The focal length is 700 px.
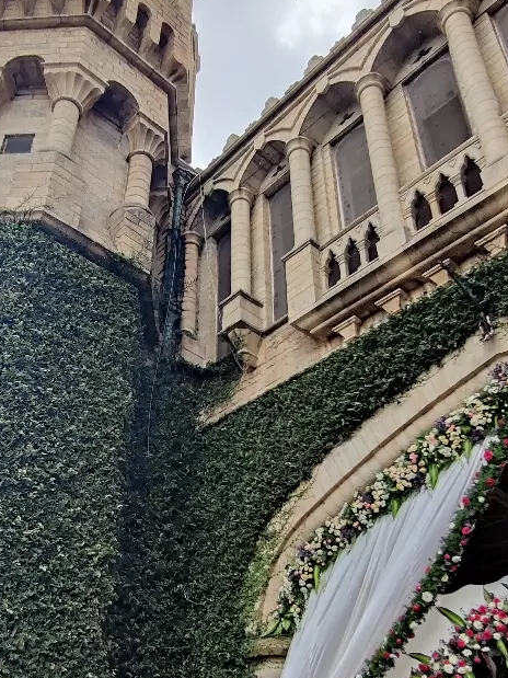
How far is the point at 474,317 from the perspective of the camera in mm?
6781

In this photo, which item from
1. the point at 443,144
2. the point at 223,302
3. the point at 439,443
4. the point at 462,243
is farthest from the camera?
the point at 223,302

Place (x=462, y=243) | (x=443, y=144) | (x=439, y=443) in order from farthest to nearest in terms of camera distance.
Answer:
(x=443, y=144), (x=462, y=243), (x=439, y=443)

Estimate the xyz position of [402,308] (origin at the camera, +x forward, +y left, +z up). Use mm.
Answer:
(7648, -1526, 287)

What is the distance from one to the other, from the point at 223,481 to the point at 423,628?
3.24 m

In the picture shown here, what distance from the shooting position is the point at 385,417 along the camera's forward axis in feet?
23.0

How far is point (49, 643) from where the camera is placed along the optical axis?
6097 mm

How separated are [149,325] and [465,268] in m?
4.40

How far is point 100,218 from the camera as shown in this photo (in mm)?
10265

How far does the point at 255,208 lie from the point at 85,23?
4.08 meters

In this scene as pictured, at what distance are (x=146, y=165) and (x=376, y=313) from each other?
5.06 m

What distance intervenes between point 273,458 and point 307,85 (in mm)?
6181

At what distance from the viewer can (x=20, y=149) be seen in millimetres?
10496

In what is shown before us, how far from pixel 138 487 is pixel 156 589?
1.27 meters

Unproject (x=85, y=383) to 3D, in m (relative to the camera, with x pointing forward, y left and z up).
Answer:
(7.98, 1.98, -0.54)

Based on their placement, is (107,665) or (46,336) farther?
(46,336)

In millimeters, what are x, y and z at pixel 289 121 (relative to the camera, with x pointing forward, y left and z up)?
(11178, -474, 3271)

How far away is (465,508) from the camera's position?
517 cm

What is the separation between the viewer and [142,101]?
1178 cm

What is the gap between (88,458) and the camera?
24.5 ft

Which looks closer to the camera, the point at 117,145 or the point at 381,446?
the point at 381,446

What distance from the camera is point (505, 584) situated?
17.6 ft
